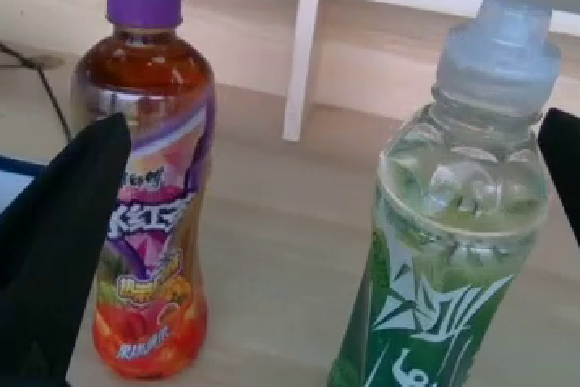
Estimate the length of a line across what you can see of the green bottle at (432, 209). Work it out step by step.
Actual span ≈ 5.4 cm
Edges: (375, 196), (536, 233)
Span in the image = √((536 - 375)² + (233 - 196)²) = 165 px
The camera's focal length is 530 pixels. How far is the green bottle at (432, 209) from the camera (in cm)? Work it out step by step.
Depth = focal length · actual span / span in the image = 530 · 5.4 / 165 = 17.3 cm
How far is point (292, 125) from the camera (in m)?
0.521
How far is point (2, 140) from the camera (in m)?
0.487
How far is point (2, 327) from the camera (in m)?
0.070
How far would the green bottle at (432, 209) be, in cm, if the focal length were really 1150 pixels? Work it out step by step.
Depth = focal length · actual span / span in the image = 1150 · 5.4 / 165 = 37.6 cm
